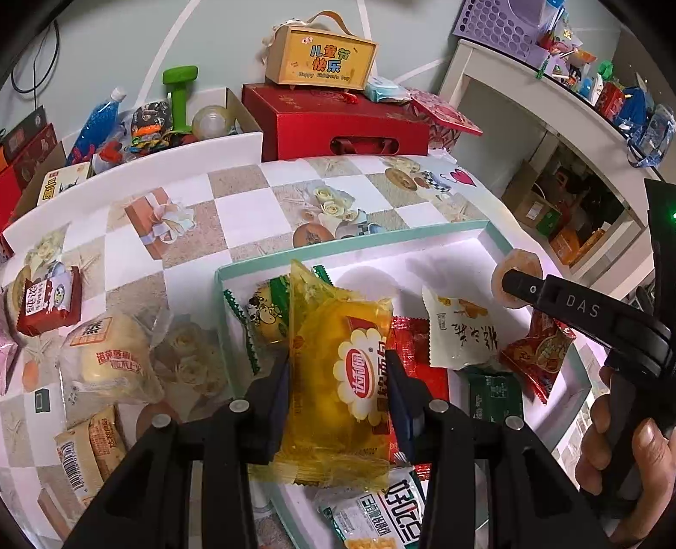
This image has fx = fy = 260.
Q: What is the distance between the camera and the cup at (517, 270) (m)? Digits only.
A: 0.163
Q: I want to know how far the surface at (164, 382) is from the camera. In m, please. Digits only.
A: 0.136
Q: Work out how far the surface at (275, 444) is from the camera's viewpoint. In m, please. Digits only.
A: 0.070
Q: The yellow cake packet at (337, 381) is how far from the camera (m)? Digits only.
A: 0.096
Q: What is the Euclidean distance between the red gift box at (337, 125) and the cup at (517, 270) (m)? Digits only.
A: 0.345
Q: camera to the red gift box at (337, 125) distance pls
In m, please. Digits only.
A: 0.375
Q: So how much further back is the surface at (542, 259) than the surface at (185, 314), then (m)? Digits only.
A: 0.140
